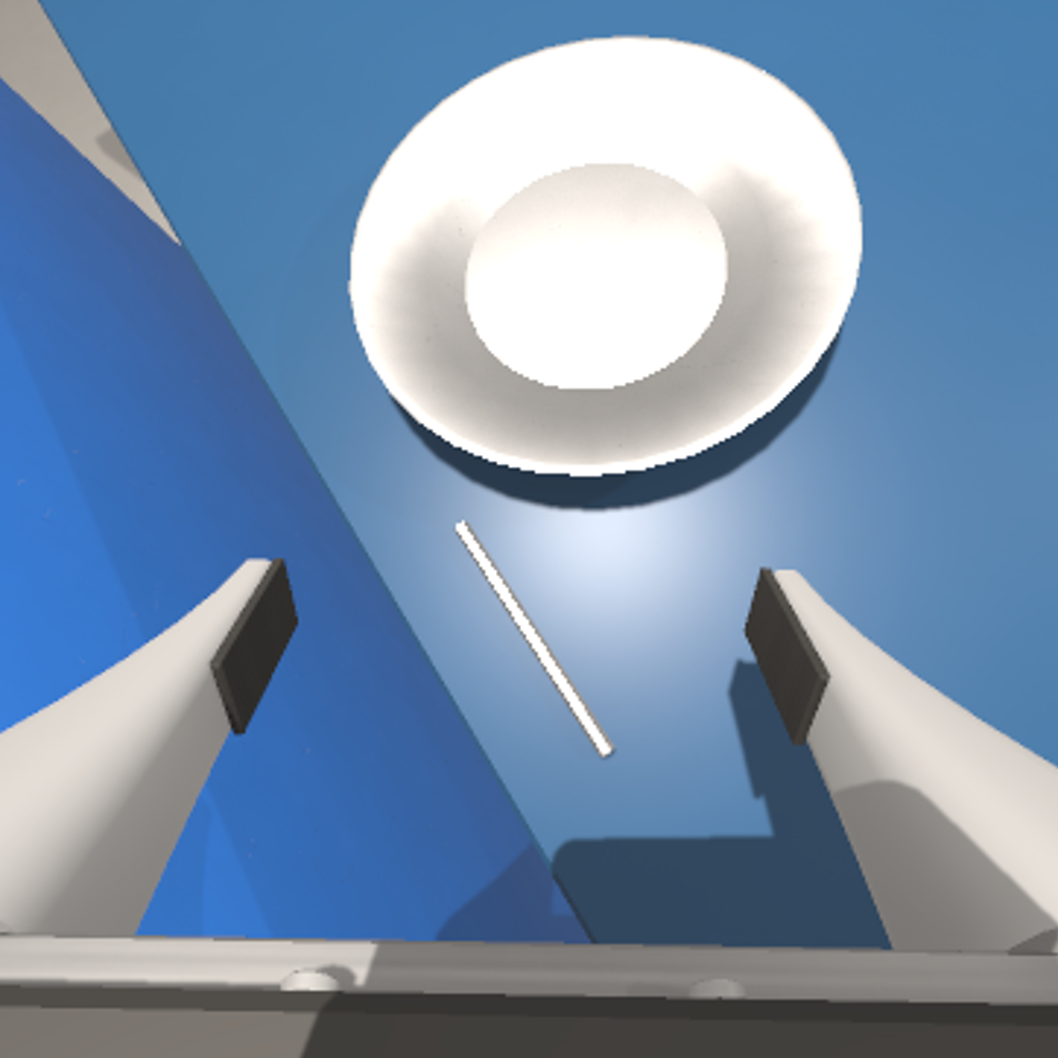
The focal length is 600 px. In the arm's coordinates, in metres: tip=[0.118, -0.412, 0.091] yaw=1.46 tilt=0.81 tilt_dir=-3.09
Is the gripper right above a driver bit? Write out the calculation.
Driver bit: at (536, 641)
Going straight down, the gripper lands at: (557, 618)
Offset right in the picture: about -0.006 m
Offset up in the picture: about -0.007 m
Picture right, in the arm's axes = (cos(yaw), sin(yaw)) = (cos(1.46), sin(1.46)) = (0.111, 0.994)
Picture up, in the arm's axes = (-sin(yaw), cos(yaw)) = (-0.994, 0.111)
Move = offset right * picture right + offset up * picture up = -0.006 * (0.111, 0.994) + (-0.007) * (-0.994, 0.111) = (0.006, -0.007) m
New position = tip + move = (0.118, -0.412) + (0.006, -0.007) = (0.124, -0.419) m
Length of the move = sqrt(0.006^2 + (-0.007)^2) = 0.009 m
Lined up (within 0.02 m)? 0.009 < 0.02, so yes
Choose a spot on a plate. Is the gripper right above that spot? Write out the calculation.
Plate: at (606, 255)
Going straight down, the gripper lands at: (557, 618)
Offset right in the picture: about 0.015 m
Offset up in the picture: about 0.117 m
Picture right, in the arm's axes = (cos(yaw), sin(yaw)) = (cos(1.46), sin(1.46)) = (0.111, 0.994)
Picture up, in the arm's axes = (-sin(yaw), cos(yaw)) = (-0.994, 0.111)
Move = offset right * picture right + offset up * picture up = 0.015 * (0.111, 0.994) + 0.117 * (-0.994, 0.111) = (-0.115, 0.028) m
New position = tip + move = (0.118, -0.412) + (-0.115, 0.028) = (0.003, -0.384) m
Length of the move = sqrt((-0.115)^2 + 0.028^2) = 0.118 m
Lined up (within 0.02 m)? 0.118 >= 0.02, so no
